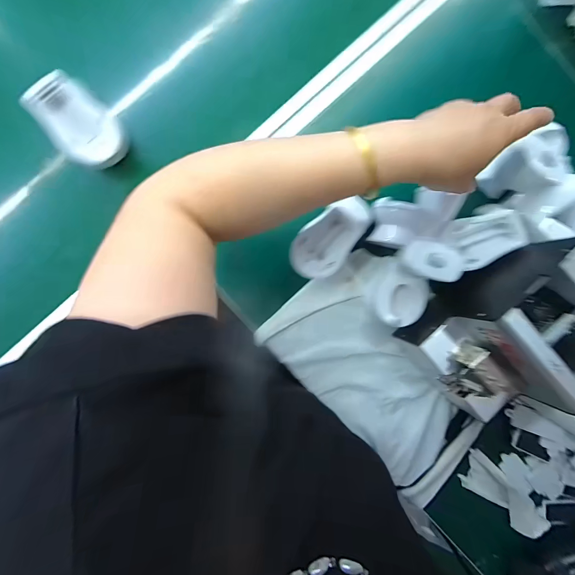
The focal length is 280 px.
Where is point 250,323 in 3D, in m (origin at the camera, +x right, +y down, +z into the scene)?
(-0.051, 0.050, 0.396)

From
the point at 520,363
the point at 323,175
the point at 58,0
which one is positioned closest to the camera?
the point at 323,175

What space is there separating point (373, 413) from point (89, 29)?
1.67 meters

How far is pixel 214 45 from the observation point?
1.47m

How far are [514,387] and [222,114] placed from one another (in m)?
1.85

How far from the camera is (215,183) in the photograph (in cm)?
22.0

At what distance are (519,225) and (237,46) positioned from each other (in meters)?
1.73

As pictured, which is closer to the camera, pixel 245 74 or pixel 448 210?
pixel 448 210

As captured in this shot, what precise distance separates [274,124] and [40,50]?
4.318 feet

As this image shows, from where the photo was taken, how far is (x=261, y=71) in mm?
1533

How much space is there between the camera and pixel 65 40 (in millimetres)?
1138

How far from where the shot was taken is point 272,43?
144.1 cm

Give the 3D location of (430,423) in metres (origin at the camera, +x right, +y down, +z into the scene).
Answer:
(0.206, 0.196, 0.405)

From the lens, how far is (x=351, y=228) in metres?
0.32

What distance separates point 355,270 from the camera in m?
0.40

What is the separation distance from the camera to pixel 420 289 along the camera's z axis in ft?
1.17

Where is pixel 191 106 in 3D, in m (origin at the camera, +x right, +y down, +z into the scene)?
(-0.524, -0.983, 1.533)

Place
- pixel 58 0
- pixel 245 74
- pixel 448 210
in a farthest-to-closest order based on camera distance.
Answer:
pixel 245 74 > pixel 58 0 > pixel 448 210

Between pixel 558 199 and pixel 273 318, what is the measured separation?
0.41m

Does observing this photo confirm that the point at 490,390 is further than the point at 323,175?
Yes

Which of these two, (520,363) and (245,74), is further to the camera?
(245,74)

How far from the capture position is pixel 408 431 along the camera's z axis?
40.2 centimetres

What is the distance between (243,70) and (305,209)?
66.90 inches
